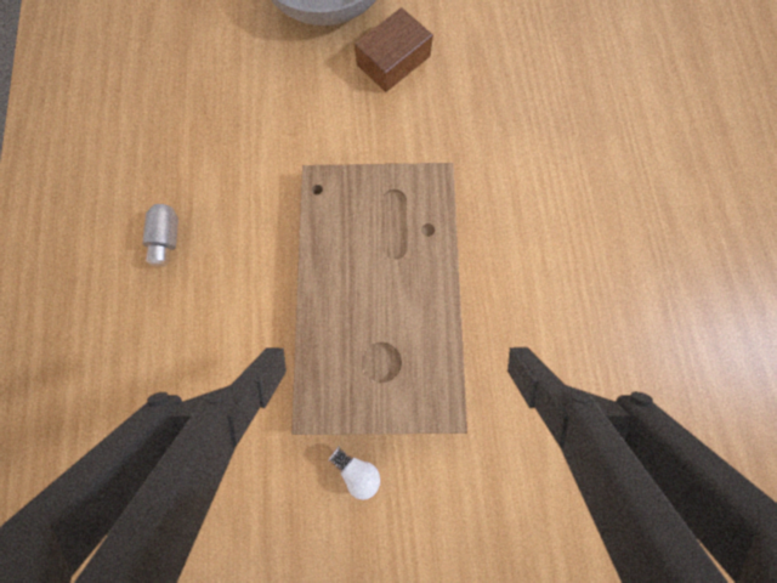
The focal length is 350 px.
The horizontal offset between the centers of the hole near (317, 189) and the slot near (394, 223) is 6.2 cm.
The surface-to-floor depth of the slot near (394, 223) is 0.4 cm.
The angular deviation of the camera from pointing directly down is 11 degrees.
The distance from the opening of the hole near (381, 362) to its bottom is 0.6 cm.
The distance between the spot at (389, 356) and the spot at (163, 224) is 18.5 cm.
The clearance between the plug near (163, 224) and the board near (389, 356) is 9.3 cm.
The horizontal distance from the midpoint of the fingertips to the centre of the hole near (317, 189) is 13.3 cm.
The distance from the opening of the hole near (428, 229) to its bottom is 0.4 cm.
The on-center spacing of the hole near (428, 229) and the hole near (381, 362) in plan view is 9.7 cm.
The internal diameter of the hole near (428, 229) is 1.0 cm.
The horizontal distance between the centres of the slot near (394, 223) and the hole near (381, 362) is 9.7 cm.
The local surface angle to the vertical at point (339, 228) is 90 degrees.
